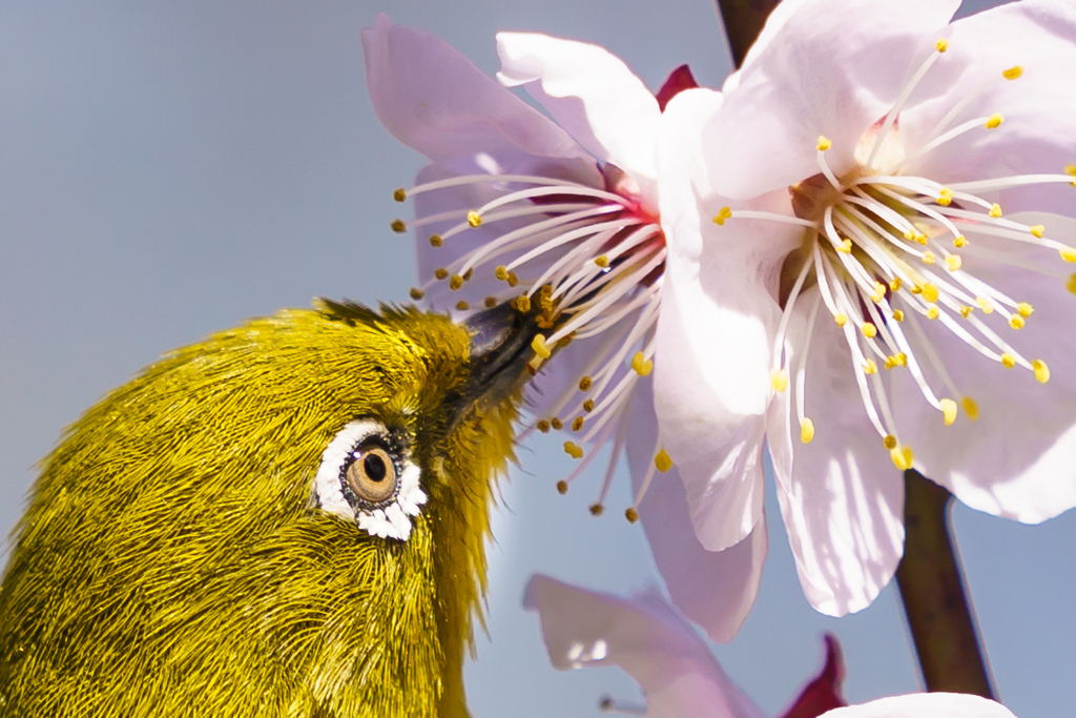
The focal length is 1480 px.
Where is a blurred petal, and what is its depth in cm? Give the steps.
Position in the image: (679, 544)
Edge pixels: (632, 406), (737, 630)
Span in pixels = √((737 − 632)² + (630 − 406)²) = 247 px
Actual span ≈ 1.1 cm
Distance = focal length × actual span / span in pixels = 1480 × 1.1 / 247 = 6.6 cm
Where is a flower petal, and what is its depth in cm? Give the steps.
Position in the image: (712, 334)
Edge pixels: (700, 89), (725, 545)
Span in pixels = √((725 − 700)² + (545 − 89)²) = 457 px
Actual span ≈ 1.8 cm
Distance = focal length × actual span / span in pixels = 1480 × 1.8 / 457 = 5.8 cm
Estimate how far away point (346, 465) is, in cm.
6.2
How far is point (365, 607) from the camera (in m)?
0.062
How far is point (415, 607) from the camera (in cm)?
6.4
